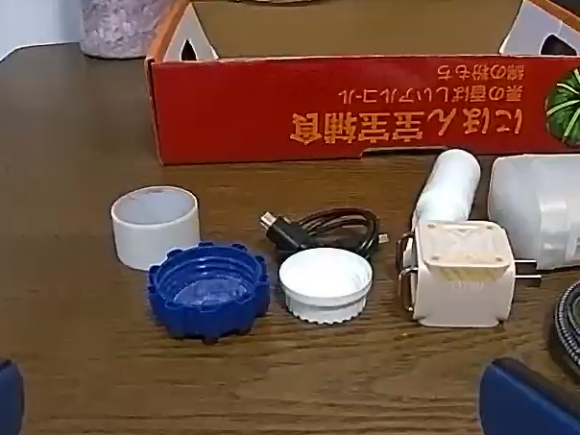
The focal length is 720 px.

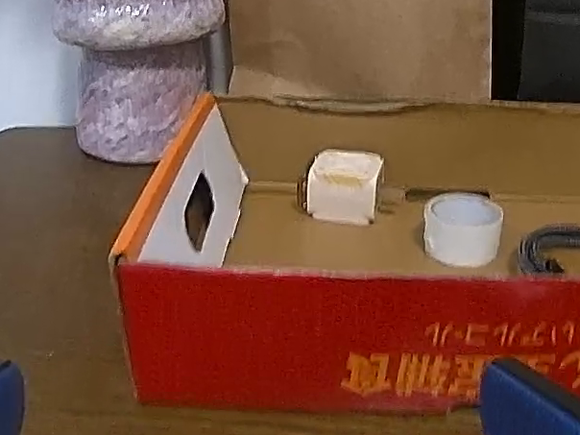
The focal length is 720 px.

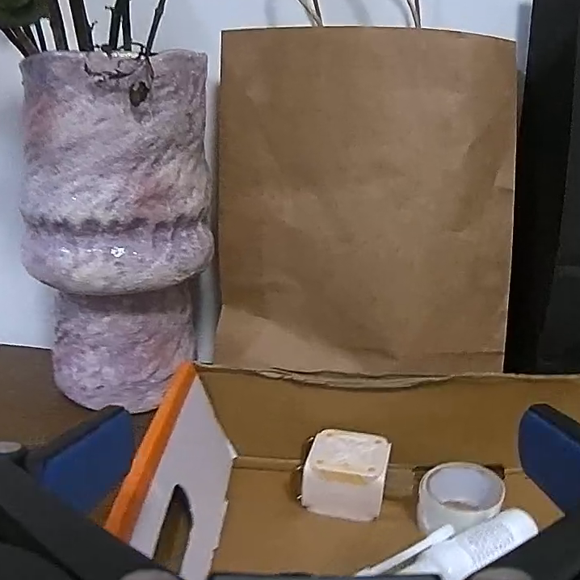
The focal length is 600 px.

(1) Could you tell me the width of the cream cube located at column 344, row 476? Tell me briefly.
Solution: About 4.4 cm, judging by the image.
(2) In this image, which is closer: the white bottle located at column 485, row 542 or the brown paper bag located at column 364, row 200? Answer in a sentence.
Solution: The white bottle sits closer.
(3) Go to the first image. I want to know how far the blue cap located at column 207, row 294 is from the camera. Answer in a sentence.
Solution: Its depth is about 30.6 cm.
